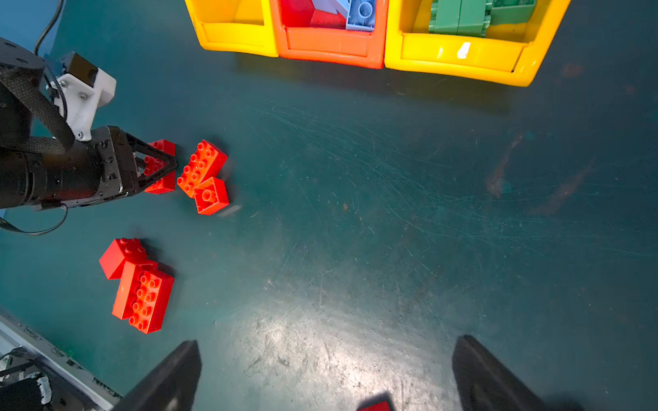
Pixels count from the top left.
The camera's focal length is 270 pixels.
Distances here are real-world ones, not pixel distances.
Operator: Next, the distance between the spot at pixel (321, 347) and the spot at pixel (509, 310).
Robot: 0.17 m
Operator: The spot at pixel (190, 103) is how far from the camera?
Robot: 0.37 m
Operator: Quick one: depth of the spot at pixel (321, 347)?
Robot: 0.27 m
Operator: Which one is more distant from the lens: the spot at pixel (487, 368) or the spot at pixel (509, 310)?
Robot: the spot at pixel (509, 310)
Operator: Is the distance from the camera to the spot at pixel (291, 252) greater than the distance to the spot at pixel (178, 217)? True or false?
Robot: false
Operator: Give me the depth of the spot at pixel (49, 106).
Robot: 0.20 m
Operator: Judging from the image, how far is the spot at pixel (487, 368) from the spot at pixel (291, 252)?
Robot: 0.23 m
